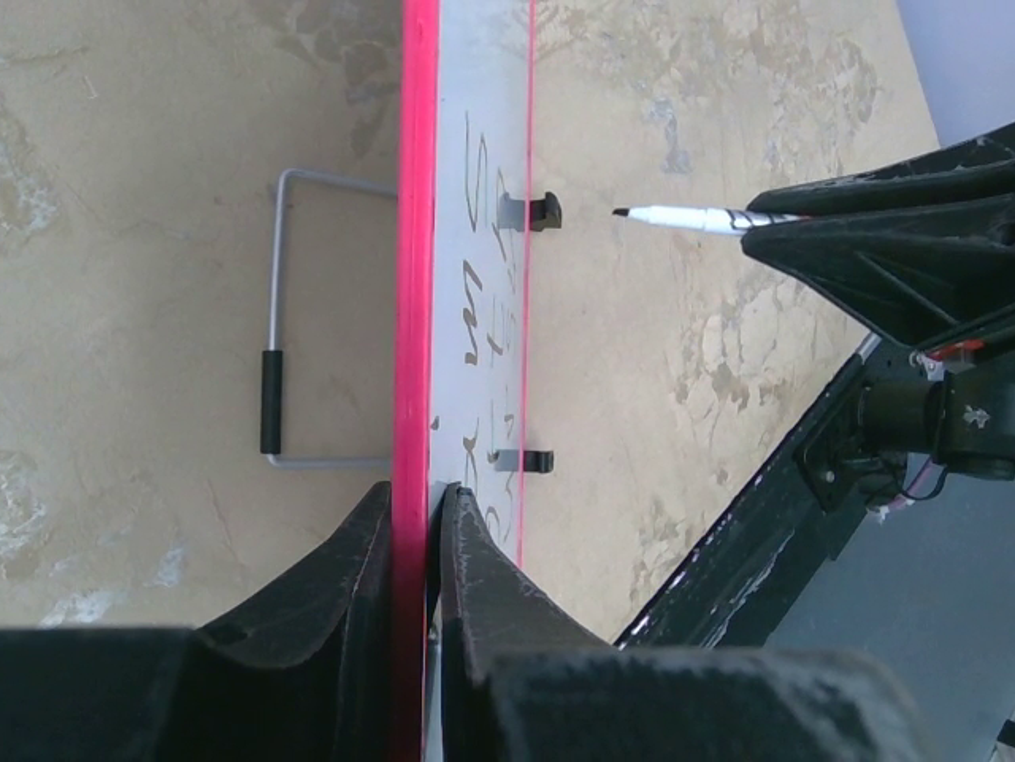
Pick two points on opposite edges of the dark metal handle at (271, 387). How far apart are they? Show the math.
Physical span ≈ 5.4 cm
Edge pixels: (270, 454), (272, 350)
Span in the image = √((272 - 270)² + (454 - 350)²) = 104 px
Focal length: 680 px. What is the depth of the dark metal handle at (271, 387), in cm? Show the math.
Distance = focal length × physical span / span in the image = 680 × 5.4 / 104 = 35.3 cm
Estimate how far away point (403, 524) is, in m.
0.114
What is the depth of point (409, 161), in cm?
11.9
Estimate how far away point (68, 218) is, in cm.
30.5
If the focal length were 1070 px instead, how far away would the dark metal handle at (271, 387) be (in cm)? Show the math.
Distance = focal length × physical span / span in the image = 1070 × 5.4 / 104 = 55.6 cm
